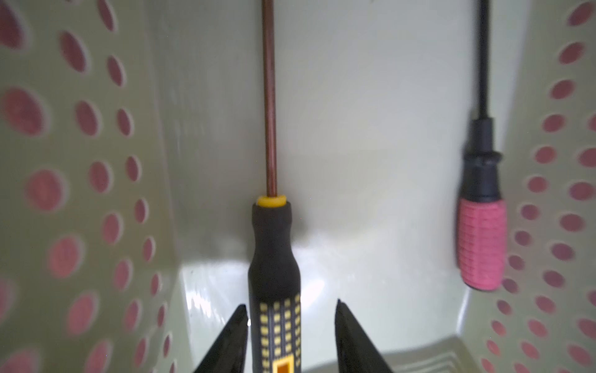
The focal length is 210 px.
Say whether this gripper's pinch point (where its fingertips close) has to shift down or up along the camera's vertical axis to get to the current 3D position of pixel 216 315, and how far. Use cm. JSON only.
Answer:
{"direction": "down", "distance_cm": 1.8}

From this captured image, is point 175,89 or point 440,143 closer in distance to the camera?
point 175,89

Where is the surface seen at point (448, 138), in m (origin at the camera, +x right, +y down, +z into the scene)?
(0.088, -0.027, 0.119)

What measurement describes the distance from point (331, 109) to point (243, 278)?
0.320 ft

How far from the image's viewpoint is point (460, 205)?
12.6cm

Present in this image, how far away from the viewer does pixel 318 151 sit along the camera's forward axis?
10.8 centimetres

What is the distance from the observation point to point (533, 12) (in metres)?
0.11

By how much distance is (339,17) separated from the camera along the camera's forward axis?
0.10 meters

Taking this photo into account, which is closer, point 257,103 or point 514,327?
point 257,103

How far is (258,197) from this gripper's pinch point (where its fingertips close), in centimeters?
5.2

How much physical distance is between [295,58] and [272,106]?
2.3 centimetres

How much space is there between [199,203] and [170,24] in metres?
0.07

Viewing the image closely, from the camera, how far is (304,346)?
136 millimetres

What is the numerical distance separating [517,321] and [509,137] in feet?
0.33

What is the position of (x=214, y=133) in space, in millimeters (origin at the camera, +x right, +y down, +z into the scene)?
(-37, -24, 97)

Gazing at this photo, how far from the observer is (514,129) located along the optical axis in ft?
0.39

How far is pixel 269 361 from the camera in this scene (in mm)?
89

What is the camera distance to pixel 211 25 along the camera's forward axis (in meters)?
0.09

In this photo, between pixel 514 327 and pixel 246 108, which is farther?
pixel 514 327

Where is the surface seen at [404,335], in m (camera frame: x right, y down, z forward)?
(0.079, 0.098, 0.149)

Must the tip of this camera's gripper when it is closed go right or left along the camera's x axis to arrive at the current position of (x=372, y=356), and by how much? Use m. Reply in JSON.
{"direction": "right", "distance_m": 0.024}

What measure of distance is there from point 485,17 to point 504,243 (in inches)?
4.46

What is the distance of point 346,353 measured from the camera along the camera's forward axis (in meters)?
0.07

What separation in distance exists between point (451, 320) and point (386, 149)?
0.14m

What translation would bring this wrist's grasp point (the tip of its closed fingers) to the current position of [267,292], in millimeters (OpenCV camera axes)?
(-11, -10, -8)
